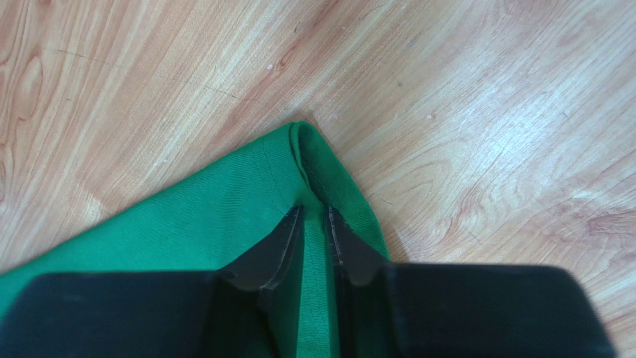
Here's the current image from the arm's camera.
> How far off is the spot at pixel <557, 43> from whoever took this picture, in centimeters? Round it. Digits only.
11
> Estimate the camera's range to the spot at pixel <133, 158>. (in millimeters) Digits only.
178
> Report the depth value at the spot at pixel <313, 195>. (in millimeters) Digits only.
150
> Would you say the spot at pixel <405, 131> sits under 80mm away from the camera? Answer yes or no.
No.
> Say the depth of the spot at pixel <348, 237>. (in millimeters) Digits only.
102
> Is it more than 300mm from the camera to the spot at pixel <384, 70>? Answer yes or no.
No.
